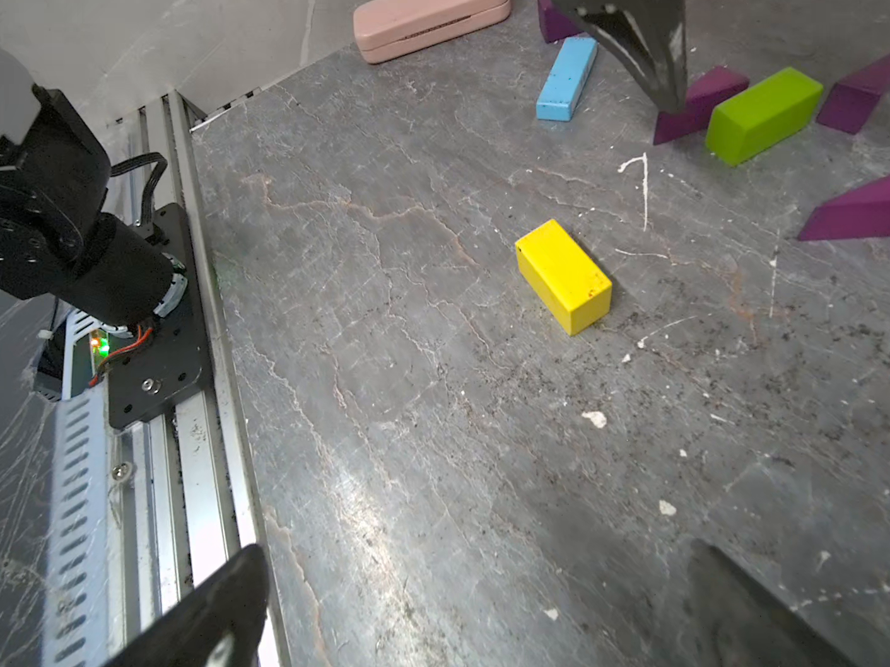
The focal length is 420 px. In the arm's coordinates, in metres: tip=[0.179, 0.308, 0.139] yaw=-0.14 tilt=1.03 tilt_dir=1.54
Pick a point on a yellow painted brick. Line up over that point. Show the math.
Yellow painted brick: pixel (562, 276)
Where the gripper would land: (536, 585)
Gap right in the picture ≈ 0.024 m
Gap up in the picture ≈ 0.143 m
Picture right, in the arm's axes = (cos(yaw), sin(yaw)) = (cos(-0.14), sin(-0.14)) = (0.990, -0.140)
Picture up, in the arm's axes = (-sin(yaw), cos(yaw)) = (0.140, 0.990)
Move = gap right × picture right + gap up × picture up = 0.024 × (0.990, -0.140) + 0.143 × (0.140, 0.990) = (0.044, 0.138) m
New position = tip + move = (0.179, 0.308) + (0.044, 0.138) = (0.223, 0.446) m
Length of the move = √(0.044² + 0.138²) = 0.145 m
Lined up already (within 0.02 m)? 0.145 ≥ 0.02, so no
